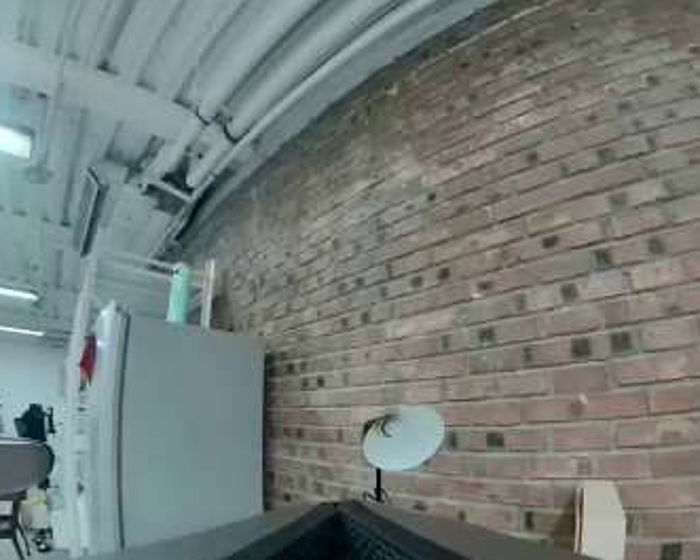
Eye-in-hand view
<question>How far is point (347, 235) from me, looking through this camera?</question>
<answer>1.088 m</answer>
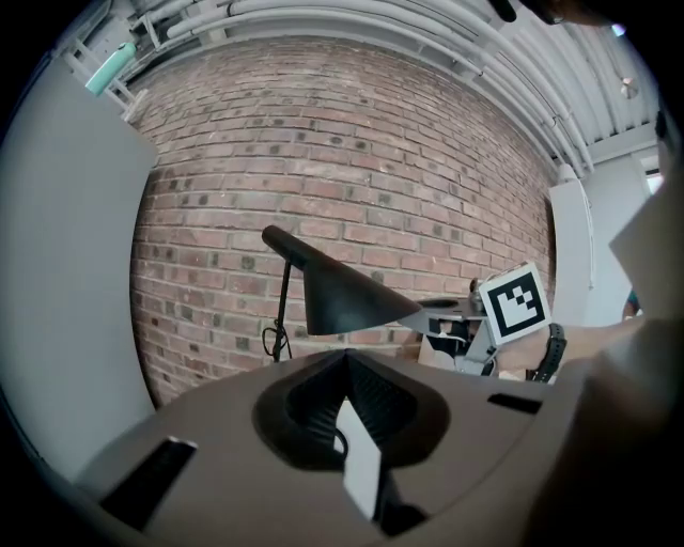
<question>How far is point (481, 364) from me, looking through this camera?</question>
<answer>0.136 m</answer>
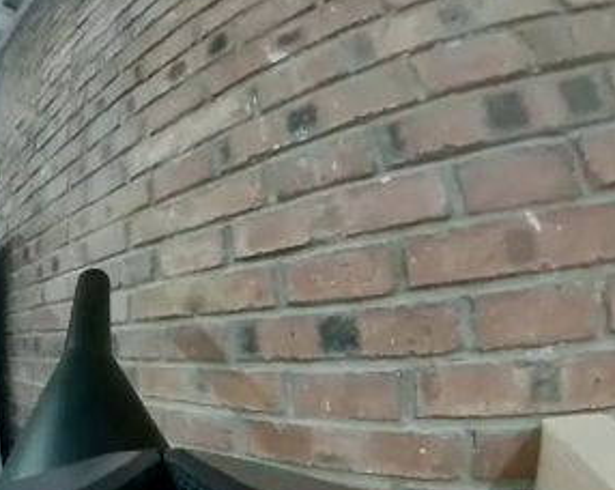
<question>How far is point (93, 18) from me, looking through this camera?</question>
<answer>0.592 m</answer>
